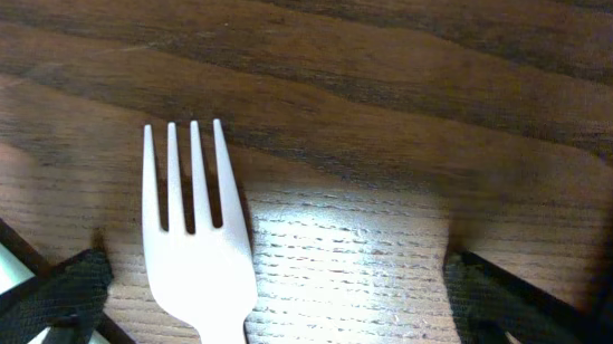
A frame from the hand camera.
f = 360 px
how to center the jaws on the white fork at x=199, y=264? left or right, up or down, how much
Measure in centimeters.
Left by 1.7 centimetres / up by 0.8 centimetres
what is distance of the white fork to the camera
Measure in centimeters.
Approximately 8.7 centimetres
